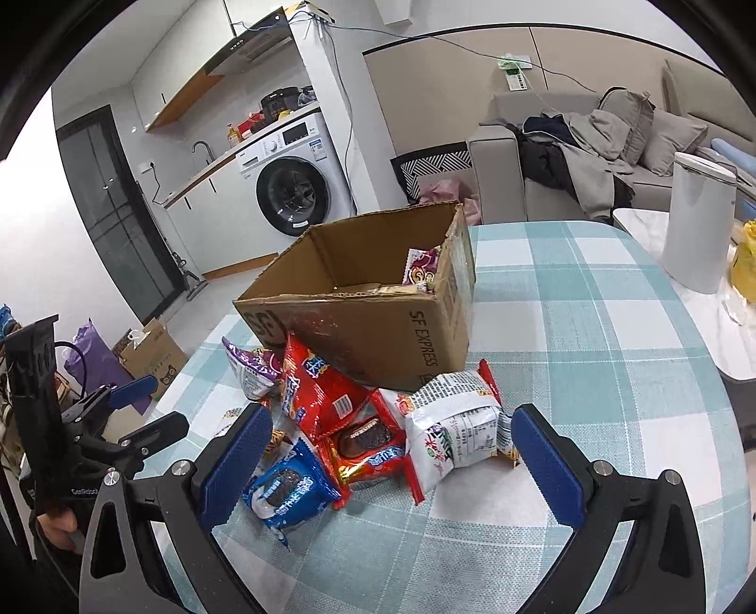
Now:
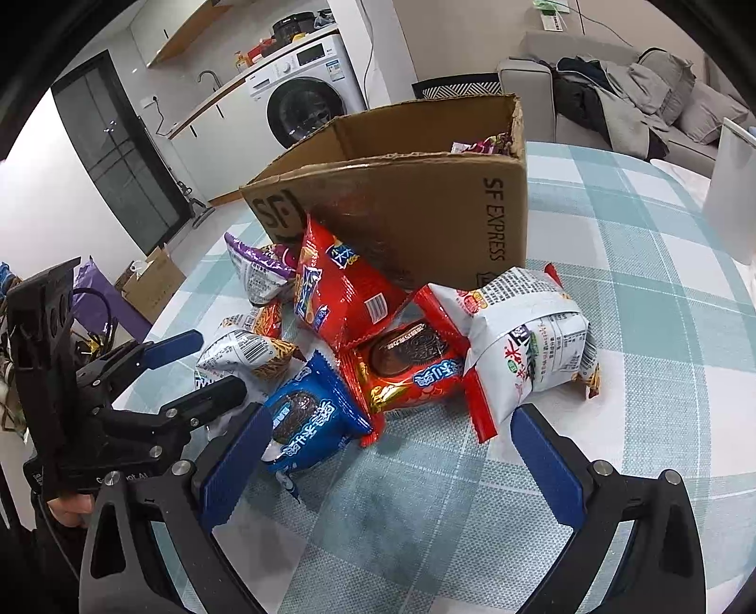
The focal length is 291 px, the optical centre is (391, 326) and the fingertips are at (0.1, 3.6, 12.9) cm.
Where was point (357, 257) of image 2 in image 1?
[327, 366]
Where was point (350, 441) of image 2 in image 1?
[327, 506]
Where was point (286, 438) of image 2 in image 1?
[278, 502]
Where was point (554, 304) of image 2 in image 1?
[468, 403]
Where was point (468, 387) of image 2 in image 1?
[406, 466]
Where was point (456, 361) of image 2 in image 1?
[399, 446]
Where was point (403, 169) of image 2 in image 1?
[352, 305]
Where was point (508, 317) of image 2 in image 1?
[429, 417]
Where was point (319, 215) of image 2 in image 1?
[297, 330]
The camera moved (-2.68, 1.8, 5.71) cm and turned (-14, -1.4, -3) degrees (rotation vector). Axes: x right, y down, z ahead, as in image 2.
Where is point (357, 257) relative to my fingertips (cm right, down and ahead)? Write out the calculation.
In image 1: (327, 366)
Lens distortion: too large to triangulate
Depth: about 19.2 cm
Right of the camera: about -2.3 cm
Down from the camera: about -4.7 cm
From the fingertips = (right, down, depth) - fingertips = (-2.3, -4.7, 19.2) - (0.1, 3.6, 12.9) = (-2.4, -8.3, 6.3) cm
Would closing now pinch that exact spot? no
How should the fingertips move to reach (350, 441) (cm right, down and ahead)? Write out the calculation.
In image 1: (327, 506)
Lens distortion: too large to triangulate
Depth: about 16.8 cm
Right of the camera: about -2.5 cm
Down from the camera: about 7.1 cm
From the fingertips = (right, down, depth) - fingertips = (-2.5, 7.1, 16.8) - (0.1, 3.6, 12.9) = (-2.6, 3.5, 3.9) cm
Would closing now pinch that exact spot? no
